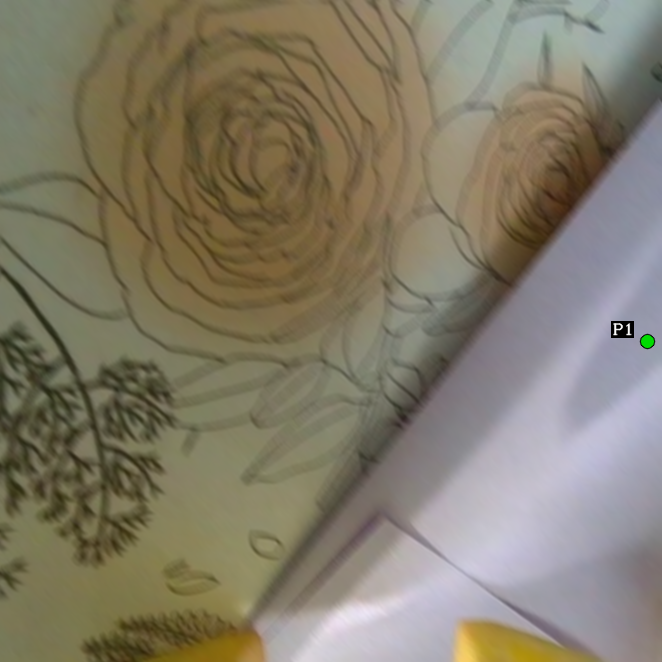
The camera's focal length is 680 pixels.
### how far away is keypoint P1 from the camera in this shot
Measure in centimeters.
11.8 cm

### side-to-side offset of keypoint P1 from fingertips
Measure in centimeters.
right by 5.2 cm

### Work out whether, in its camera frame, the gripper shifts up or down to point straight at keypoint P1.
up

